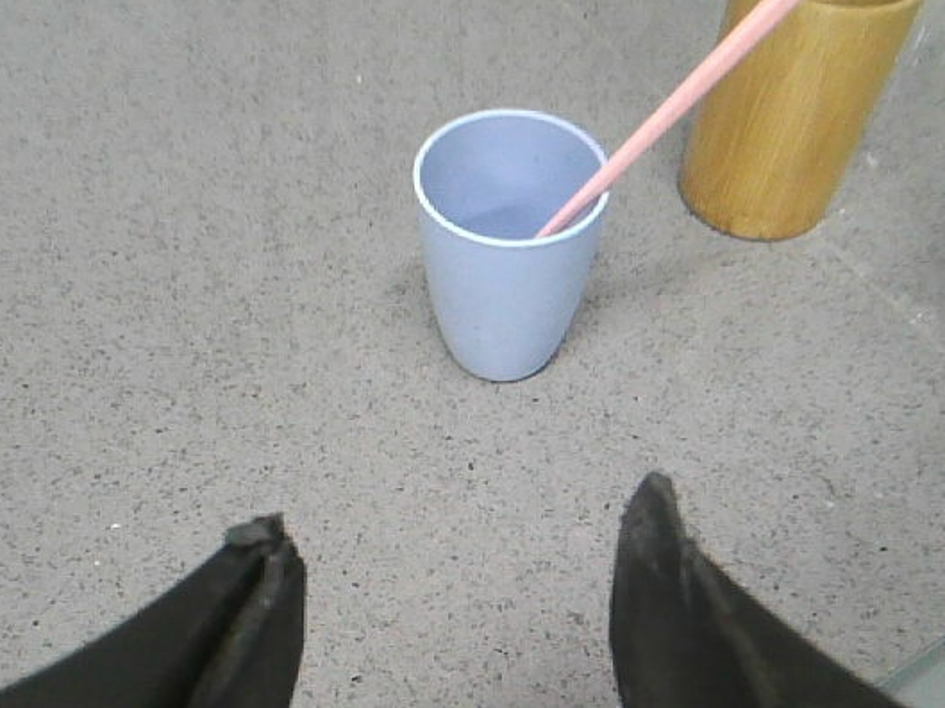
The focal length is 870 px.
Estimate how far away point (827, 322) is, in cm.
44.1
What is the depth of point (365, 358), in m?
0.42
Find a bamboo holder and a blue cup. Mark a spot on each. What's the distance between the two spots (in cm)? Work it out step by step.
Bamboo holder: pixel (777, 133), depth: about 41.9 cm
Blue cup: pixel (495, 172), depth: about 38.4 cm
Gap across the image: about 13.8 cm
Depth gap = 41.9 - 38.4 = 3.5 cm
Distance = sqrt(gap across the image^2 + depth gap^2) = sqrt(13.8^2 + 3.5^2) = 14.2 cm
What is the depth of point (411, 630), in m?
0.34
